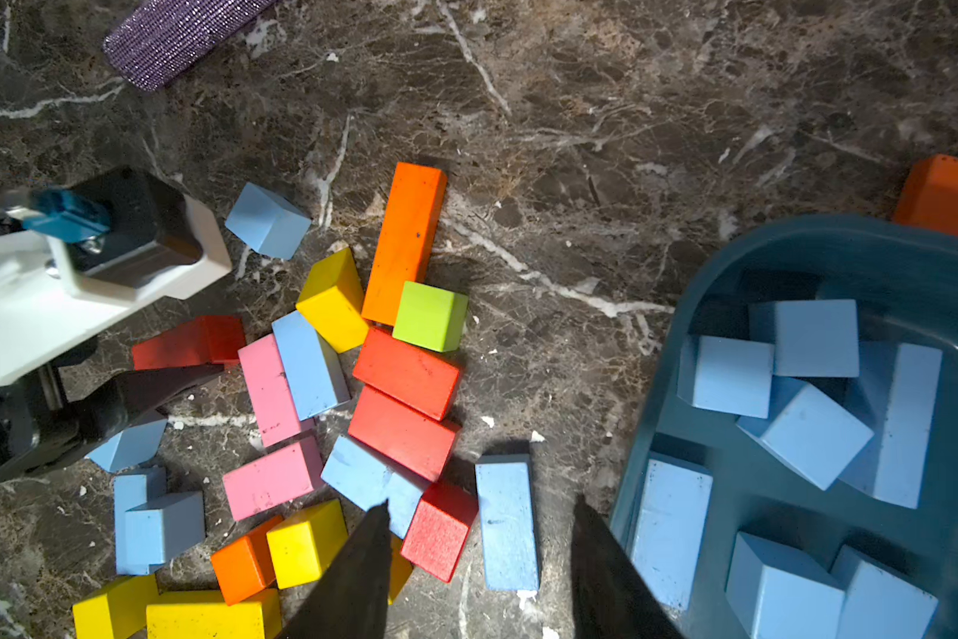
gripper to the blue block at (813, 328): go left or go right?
right

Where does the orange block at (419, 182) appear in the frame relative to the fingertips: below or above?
above

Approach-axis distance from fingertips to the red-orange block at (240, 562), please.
approx. 78 millimetres

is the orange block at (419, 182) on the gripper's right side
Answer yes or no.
no

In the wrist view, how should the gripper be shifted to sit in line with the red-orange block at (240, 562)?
left: 137 millimetres and down: 143 millimetres

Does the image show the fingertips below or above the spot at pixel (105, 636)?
above

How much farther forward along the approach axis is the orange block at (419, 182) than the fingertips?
approx. 174 millimetres

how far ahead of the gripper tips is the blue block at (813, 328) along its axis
approx. 84 millimetres

